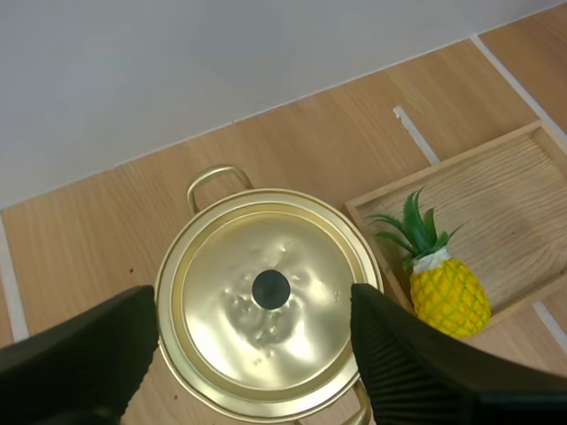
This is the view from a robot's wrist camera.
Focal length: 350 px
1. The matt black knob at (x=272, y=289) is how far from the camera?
roughly 0.251 metres
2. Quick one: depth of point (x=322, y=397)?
roughly 0.233 metres
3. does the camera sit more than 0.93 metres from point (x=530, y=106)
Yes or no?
no
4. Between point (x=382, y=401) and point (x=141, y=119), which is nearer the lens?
point (x=382, y=401)
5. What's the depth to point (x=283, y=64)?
roughly 0.346 metres
